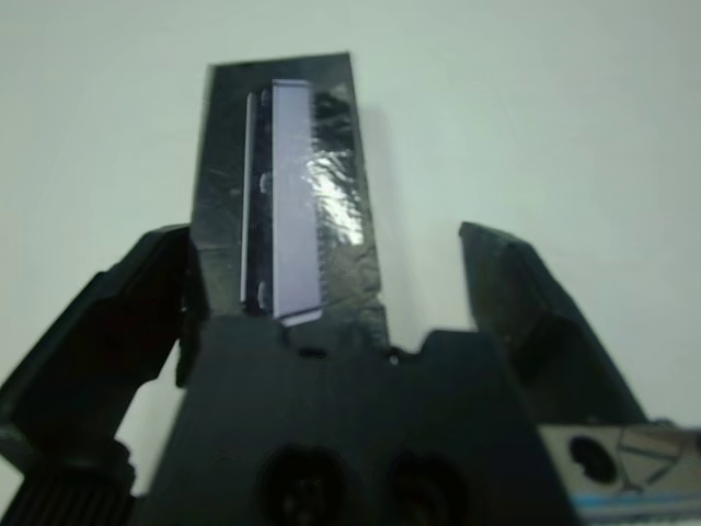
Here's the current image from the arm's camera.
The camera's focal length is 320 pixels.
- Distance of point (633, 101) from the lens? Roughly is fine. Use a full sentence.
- The distance between the lens and point (633, 101) is 139 mm.
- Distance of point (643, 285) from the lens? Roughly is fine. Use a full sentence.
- The distance between the lens and point (643, 285) is 110 mm.
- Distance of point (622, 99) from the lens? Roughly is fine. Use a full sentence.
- The distance between the lens and point (622, 99) is 139 mm.
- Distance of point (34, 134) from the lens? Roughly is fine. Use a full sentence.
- The distance between the lens and point (34, 134) is 144 mm.
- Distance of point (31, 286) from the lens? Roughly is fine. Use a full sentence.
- The distance between the lens and point (31, 286) is 120 mm.
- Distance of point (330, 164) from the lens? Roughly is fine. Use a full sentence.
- The distance between the lens and point (330, 164) is 105 mm.
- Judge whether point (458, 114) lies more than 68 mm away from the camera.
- Yes.
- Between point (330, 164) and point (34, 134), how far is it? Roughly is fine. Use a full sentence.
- The estimated distance from point (330, 164) to point (34, 134) is 143 mm.
